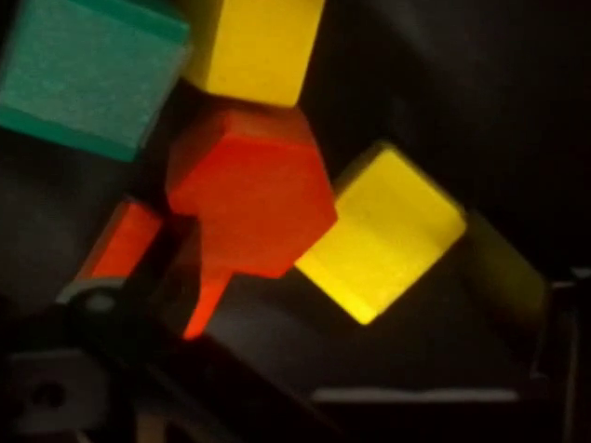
depth reading for the yellow cube at [266, 33]:
14.1 cm
farther of point [361, 242] and the green block at [87, 70]:
point [361, 242]
direct distance the green block at [87, 70]–the red block at [259, 196]:
4.6 cm
estimated depth of the black bowl at [565, 62]:
15.3 cm
range to the red block at [259, 196]:
15.0 cm
range offset point [270, 70] behind point [61, 365]:
3.9 cm
depth order point [575, 416] vs point [280, 193] - farther:
point [280, 193]
